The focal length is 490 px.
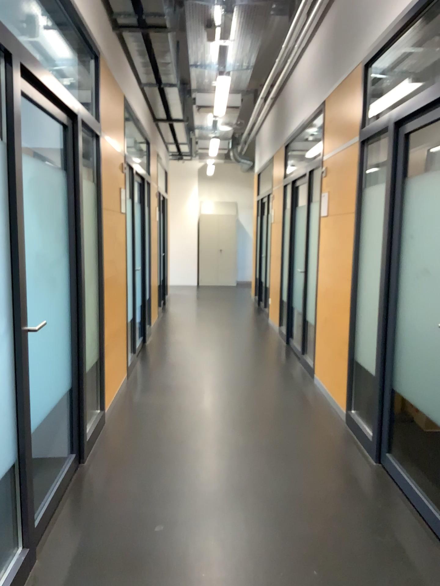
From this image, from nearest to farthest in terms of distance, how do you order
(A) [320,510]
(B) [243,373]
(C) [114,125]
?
(A) [320,510] → (C) [114,125] → (B) [243,373]

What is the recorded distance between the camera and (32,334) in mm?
2297

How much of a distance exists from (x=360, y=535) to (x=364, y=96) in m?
2.86

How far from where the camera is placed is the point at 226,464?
118 inches

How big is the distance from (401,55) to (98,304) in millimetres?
2972

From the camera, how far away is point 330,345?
13.5 ft

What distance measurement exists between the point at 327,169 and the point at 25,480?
10.4 ft

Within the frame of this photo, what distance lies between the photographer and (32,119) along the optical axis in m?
3.35

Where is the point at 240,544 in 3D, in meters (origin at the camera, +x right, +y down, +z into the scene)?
(0.09, 1.15, 2.23)

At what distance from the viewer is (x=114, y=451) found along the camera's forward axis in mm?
3139

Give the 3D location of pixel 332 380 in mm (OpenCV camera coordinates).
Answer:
(917, 732, 4043)

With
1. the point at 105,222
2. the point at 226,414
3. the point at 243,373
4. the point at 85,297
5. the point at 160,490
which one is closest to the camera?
the point at 160,490

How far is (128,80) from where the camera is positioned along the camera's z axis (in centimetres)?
441

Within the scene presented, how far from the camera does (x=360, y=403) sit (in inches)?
131

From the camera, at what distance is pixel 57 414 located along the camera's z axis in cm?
308

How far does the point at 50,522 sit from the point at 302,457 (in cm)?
153

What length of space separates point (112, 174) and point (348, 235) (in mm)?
1858

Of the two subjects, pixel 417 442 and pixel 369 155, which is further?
pixel 369 155

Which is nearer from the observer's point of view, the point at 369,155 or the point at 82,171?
the point at 82,171

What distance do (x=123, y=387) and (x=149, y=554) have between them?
231cm

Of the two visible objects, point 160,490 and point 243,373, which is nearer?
point 160,490

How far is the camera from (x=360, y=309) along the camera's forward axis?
346 centimetres

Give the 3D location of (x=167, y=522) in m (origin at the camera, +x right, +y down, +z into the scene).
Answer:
(-0.26, 1.13, 2.39)
